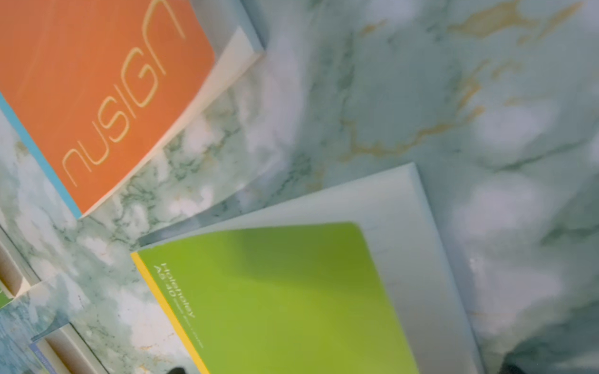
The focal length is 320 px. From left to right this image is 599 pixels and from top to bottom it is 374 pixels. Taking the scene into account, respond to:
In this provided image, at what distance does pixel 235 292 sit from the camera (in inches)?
5.25

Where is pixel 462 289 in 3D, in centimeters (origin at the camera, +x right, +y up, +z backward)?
(4.6, -2.7, -8.3)

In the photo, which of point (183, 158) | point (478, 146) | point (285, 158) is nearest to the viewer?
point (478, 146)

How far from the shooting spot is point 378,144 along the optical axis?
0.083 meters

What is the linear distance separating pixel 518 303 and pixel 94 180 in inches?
6.60

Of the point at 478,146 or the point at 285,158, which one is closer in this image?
the point at 478,146

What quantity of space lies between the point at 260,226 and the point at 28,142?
0.432ft

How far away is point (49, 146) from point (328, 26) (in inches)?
5.75

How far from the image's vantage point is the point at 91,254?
7.41 inches

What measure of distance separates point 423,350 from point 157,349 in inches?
6.26

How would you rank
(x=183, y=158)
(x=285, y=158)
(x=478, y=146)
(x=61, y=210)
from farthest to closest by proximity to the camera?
(x=61, y=210) → (x=183, y=158) → (x=285, y=158) → (x=478, y=146)

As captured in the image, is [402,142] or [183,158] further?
[183,158]

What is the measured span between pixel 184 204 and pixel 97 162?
0.045 metres

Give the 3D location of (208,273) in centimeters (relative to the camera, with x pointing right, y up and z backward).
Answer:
(-3.7, -3.5, -13.8)

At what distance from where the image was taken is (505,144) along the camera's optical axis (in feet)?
0.223

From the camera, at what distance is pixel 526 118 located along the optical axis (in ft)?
0.212

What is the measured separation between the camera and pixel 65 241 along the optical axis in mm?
198

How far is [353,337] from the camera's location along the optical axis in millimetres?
109

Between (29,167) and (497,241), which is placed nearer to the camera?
(497,241)

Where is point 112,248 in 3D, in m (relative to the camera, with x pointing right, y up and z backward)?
(-0.094, -0.030, -0.173)

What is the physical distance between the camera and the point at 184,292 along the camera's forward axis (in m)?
0.152

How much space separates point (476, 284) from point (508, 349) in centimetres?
2.1

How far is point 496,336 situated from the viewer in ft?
0.271
